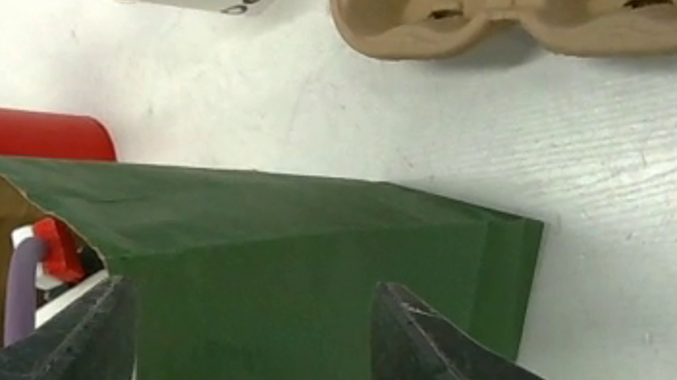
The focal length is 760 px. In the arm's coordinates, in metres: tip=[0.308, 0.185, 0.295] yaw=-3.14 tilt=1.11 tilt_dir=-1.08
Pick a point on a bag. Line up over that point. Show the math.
Bag: pixel (309, 321)
Where the gripper would land: (667, 262)
Error right in the image ≈ -0.056 m
Error up in the image ≈ -0.016 m
Image right, in the arm's axes = (cos(yaw), sin(yaw)) = (cos(-3.14), sin(-3.14)) = (-1.000, -0.002)
Image up, in the arm's axes = (-sin(yaw), cos(yaw)) = (0.002, -1.000)
Move = error right × image right + error up × image up = -0.056 × (-1.000, -0.002) + (-0.016) × (0.002, -1.000) = (0.056, 0.016) m
Goal = tip + move = (0.308, 0.185) + (0.056, 0.016) = (0.364, 0.201) m
Length of the move = √(0.056² + 0.016²) = 0.058 m
Lined up before the move (within 0.02 m)? 0.058 ≥ 0.02, so no
